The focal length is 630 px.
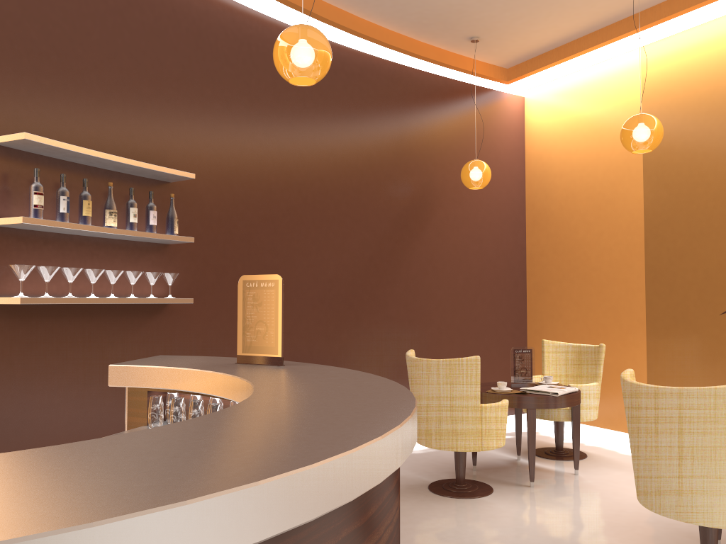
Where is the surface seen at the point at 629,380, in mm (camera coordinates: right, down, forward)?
(1372, 561, 3241)

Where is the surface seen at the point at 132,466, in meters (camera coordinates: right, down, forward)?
(-0.41, 0.35, 1.11)

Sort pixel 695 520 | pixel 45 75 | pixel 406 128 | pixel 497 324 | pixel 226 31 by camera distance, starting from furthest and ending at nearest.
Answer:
pixel 497 324 → pixel 406 128 → pixel 226 31 → pixel 45 75 → pixel 695 520

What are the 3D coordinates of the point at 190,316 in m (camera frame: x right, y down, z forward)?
(-1.27, 0.33, 4.63)

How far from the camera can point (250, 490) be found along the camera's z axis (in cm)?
101

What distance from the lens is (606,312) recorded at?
21.0 ft

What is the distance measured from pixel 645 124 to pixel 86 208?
151 inches

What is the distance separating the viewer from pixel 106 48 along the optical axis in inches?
161

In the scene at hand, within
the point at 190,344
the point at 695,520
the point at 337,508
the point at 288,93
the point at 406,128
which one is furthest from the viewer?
the point at 406,128

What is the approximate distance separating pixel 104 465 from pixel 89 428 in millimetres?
3127

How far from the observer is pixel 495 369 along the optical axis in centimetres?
701

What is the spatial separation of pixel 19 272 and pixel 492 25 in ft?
15.2

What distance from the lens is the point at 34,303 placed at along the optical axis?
3329 millimetres

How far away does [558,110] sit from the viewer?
22.9ft

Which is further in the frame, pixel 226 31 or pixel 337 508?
pixel 226 31

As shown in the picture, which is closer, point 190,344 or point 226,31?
point 190,344

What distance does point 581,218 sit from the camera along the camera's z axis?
6686 mm

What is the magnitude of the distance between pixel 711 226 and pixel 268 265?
3867 mm

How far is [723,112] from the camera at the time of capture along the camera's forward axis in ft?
17.9

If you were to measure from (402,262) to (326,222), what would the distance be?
1006 millimetres

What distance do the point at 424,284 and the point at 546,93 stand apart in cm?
268

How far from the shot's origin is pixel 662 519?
158 inches

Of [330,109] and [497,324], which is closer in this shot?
[330,109]
